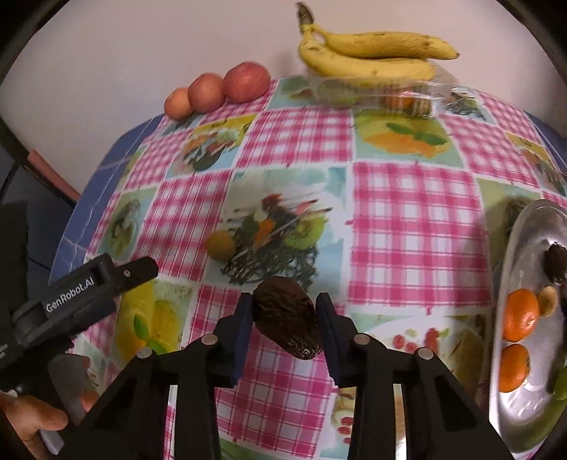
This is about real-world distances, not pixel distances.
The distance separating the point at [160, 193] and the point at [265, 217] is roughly 17.0 cm.
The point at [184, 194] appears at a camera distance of 23.7 cm.
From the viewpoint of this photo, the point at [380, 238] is 15.3 cm away.
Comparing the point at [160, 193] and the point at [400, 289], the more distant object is the point at [160, 193].
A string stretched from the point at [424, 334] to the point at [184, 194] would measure 27.4 cm.
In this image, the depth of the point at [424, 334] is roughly 11.6 cm.
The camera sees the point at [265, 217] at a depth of 19.0 cm.
